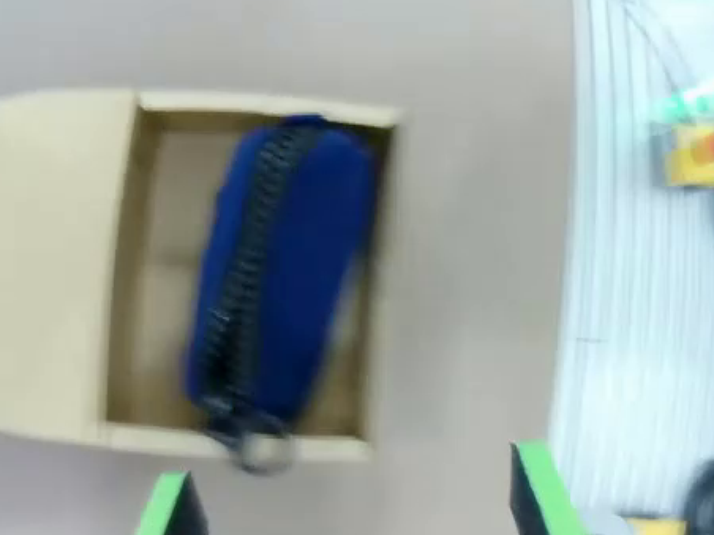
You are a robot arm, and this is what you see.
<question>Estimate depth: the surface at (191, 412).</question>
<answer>0.431 meters</answer>
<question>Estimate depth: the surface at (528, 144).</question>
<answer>0.500 meters</answer>
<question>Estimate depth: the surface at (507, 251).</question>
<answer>0.488 meters</answer>
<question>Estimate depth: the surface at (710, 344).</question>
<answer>0.676 meters</answer>
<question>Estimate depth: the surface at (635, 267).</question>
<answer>0.659 meters</answer>
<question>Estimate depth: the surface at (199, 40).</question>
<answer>0.459 meters</answer>
